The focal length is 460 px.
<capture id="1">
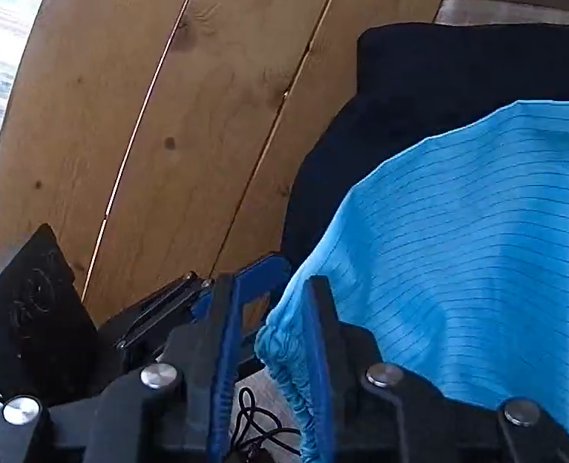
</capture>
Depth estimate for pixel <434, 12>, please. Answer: about 335 mm
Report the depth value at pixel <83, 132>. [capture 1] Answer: about 284 mm
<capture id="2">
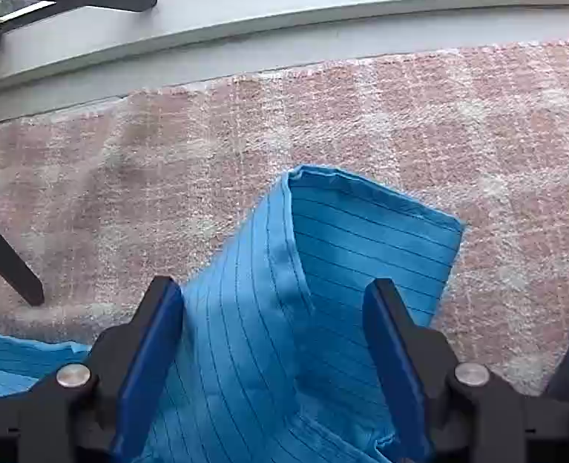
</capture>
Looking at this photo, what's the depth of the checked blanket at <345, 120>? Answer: about 211 mm
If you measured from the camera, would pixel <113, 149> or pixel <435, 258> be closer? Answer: pixel <435, 258>
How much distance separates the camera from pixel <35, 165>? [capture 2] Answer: about 235 mm
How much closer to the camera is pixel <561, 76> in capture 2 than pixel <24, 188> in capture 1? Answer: 84 mm
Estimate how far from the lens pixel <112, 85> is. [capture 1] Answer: about 277 mm
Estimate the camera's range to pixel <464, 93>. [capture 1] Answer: about 220 mm
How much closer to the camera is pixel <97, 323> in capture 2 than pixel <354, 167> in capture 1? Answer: 78 mm
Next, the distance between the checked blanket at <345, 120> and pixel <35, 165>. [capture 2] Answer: about 176 mm
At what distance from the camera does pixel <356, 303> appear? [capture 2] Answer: about 127 mm
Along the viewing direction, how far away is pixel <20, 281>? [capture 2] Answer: about 196 mm
